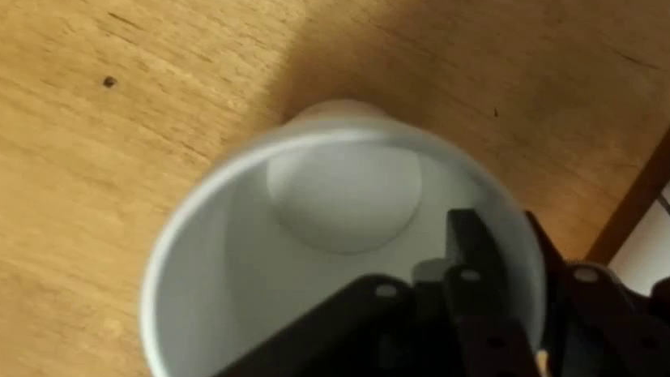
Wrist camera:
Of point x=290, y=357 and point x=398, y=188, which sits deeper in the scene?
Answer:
I'd go with point x=398, y=188.
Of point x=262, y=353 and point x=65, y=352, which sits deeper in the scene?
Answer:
I'd go with point x=65, y=352.
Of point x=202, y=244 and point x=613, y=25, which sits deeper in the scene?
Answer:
I'd go with point x=613, y=25.
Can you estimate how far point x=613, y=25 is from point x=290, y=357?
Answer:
It's about 188 mm.
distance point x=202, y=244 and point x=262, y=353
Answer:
Close to 72 mm.
